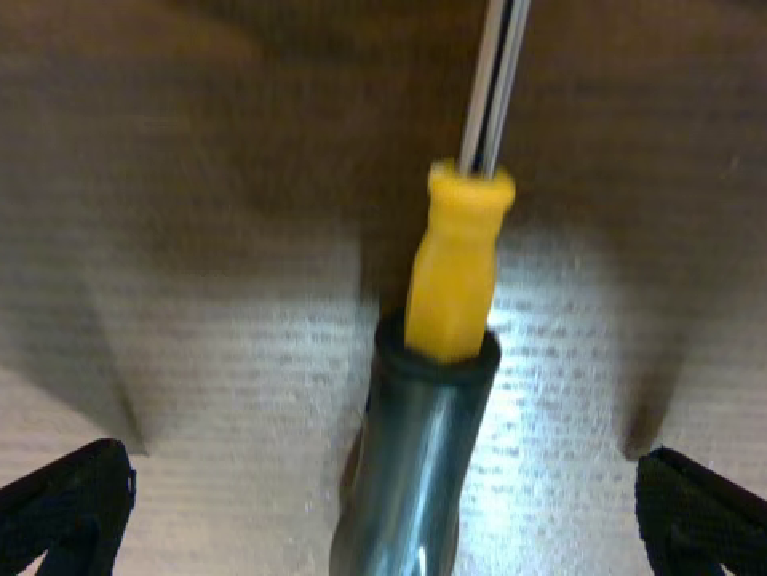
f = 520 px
How far from the camera would you say the screwdriver located at (437, 346) is in centimeters? A rough figure will do. Answer: about 7cm
For the fingers to point straight at the screwdriver located at (437, 346), how much horizontal and vertical travel is needed in centimeters? A rough figure will do. Answer: 1cm to the right and 3cm up
